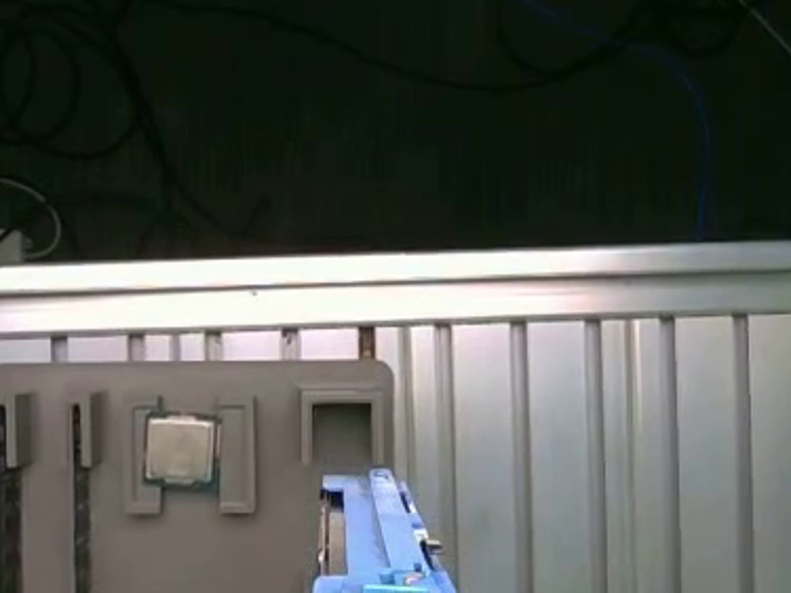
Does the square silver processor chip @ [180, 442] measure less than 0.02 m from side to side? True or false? false
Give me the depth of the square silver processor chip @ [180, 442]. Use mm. 413
